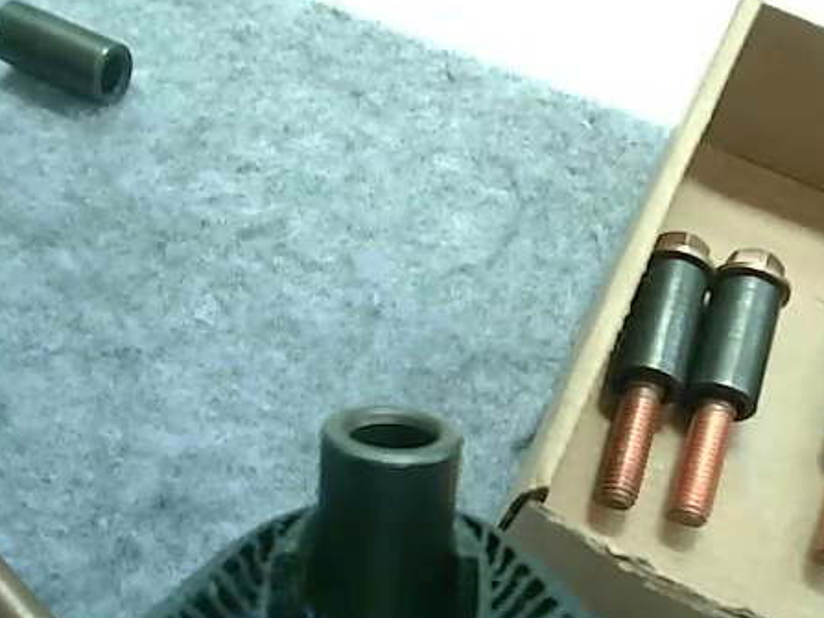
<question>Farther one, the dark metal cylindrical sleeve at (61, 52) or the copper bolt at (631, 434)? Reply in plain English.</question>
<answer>For the dark metal cylindrical sleeve at (61, 52) versus the copper bolt at (631, 434), the deeper object is the dark metal cylindrical sleeve.</answer>
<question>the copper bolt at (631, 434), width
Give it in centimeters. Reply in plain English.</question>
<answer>A grasp on the copper bolt at (631, 434) requires a jaw opening of about 1.0 centimeters.</answer>
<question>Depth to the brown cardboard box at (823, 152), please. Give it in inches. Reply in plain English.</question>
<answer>The z-distance from the camera to the brown cardboard box at (823, 152) is 9.5 inches.</answer>
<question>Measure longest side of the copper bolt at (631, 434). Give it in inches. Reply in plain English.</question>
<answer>Along its longest axis, the copper bolt at (631, 434) measures 1.2 inches.</answer>
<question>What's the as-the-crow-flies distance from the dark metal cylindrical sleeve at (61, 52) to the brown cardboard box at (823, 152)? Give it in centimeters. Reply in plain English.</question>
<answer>The vector from the dark metal cylindrical sleeve at (61, 52) to the brown cardboard box at (823, 152) has a length of 21.6 centimeters.</answer>
